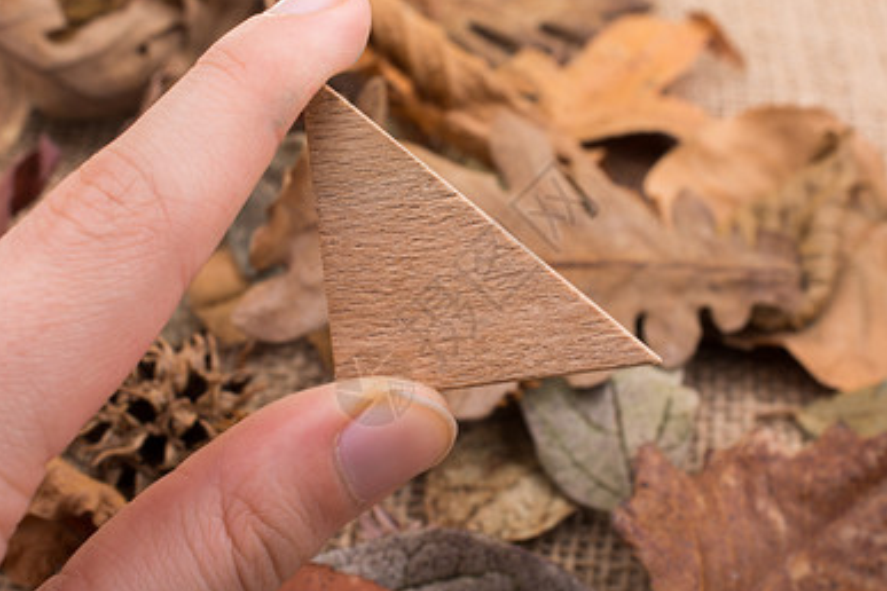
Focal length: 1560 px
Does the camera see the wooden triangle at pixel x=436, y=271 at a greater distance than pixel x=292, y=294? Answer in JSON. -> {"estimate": false}
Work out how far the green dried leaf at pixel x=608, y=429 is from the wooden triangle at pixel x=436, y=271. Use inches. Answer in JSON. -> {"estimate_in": 2.8}
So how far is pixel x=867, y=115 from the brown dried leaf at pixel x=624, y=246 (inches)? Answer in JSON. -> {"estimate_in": 3.8}
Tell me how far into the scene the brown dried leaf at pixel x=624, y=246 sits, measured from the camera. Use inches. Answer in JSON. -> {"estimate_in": 11.3}
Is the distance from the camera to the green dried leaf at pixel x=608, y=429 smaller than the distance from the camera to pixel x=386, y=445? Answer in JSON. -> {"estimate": false}
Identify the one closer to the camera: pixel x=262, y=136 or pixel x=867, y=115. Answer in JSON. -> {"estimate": "pixel x=262, y=136"}
